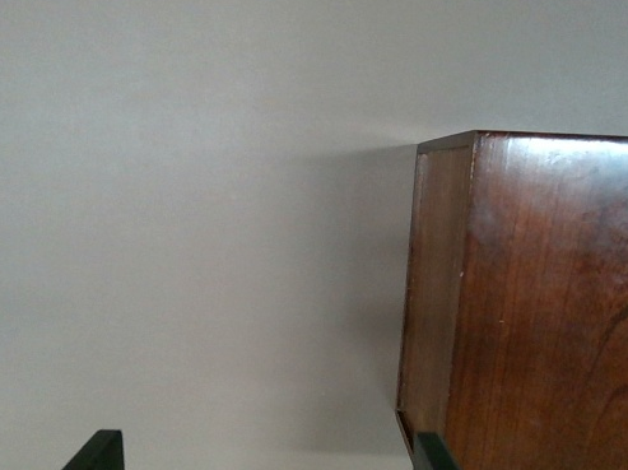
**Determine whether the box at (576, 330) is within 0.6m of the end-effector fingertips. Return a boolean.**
True

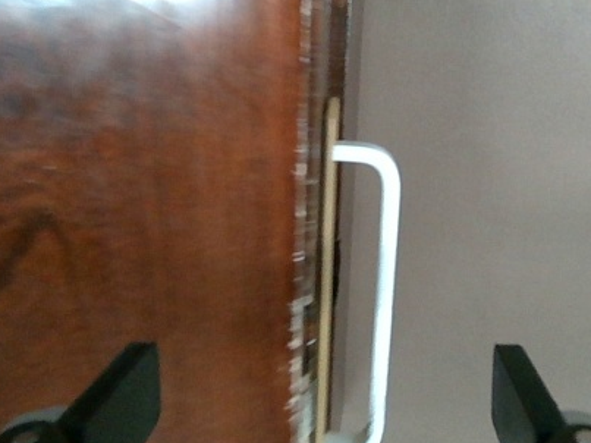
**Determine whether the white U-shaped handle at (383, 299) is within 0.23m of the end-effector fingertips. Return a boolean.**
True

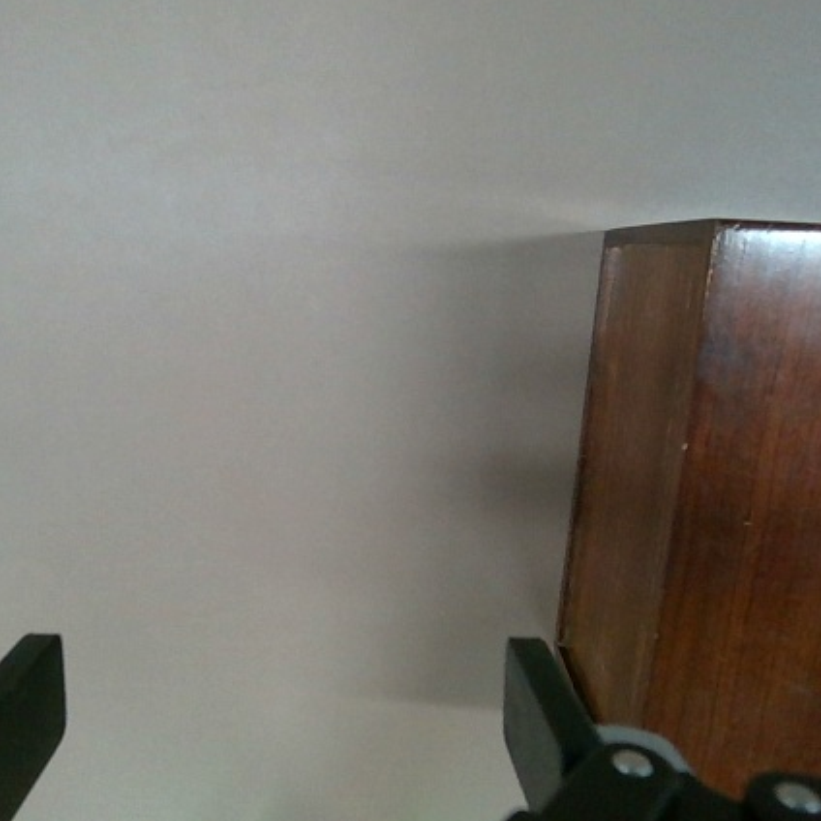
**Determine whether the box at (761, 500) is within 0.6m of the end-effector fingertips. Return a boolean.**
True

